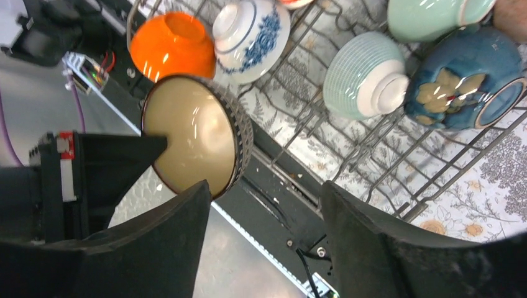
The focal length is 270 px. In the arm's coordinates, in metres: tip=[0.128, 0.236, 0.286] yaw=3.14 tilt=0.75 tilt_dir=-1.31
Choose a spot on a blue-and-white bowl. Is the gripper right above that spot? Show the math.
Blue-and-white bowl: pixel (251, 27)
Spot straight below the gripper: (309, 136)
Gap right in the image ≈ -0.061 m
Gap up in the image ≈ 0.137 m
Image right, in the arm's axes = (cos(yaw), sin(yaw)) = (cos(3.14), sin(3.14)) = (-1.000, 0.002)
Image up, in the arm's axes = (-sin(yaw), cos(yaw)) = (-0.002, -1.000)
Move = gap right × image right + gap up × image up = -0.061 × (-1.000, 0.002) + 0.137 × (-0.002, -1.000) = (0.061, -0.137) m
Goal = tip + move = (0.128, 0.236) + (0.061, -0.137) = (0.189, 0.099) m
Length of the move = √(0.061² + (-0.137)²) = 0.150 m
Lined up (within 0.02 m)? 0.150 ≥ 0.02, so no
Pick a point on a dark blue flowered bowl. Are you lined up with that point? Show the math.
Dark blue flowered bowl: pixel (467, 86)
Spot straight below the gripper: (309, 136)
Gap right in the image ≈ 0.164 m
Gap up in the image ≈ 0.062 m
Image right, in the arm's axes = (cos(yaw), sin(yaw)) = (cos(3.14), sin(3.14)) = (-1.000, 0.002)
Image up, in the arm's axes = (-sin(yaw), cos(yaw)) = (-0.002, -1.000)
Move = gap right × image right + gap up × image up = 0.164 × (-1.000, 0.002) + 0.062 × (-0.002, -1.000) = (-0.164, -0.062) m
Goal = tip + move = (0.128, 0.236) + (-0.164, -0.062) = (-0.036, 0.174) m
Length of the move = √((-0.164)² + (-0.062)²) = 0.175 m
Lined up (within 0.02 m)? 0.175 ≥ 0.02, so no
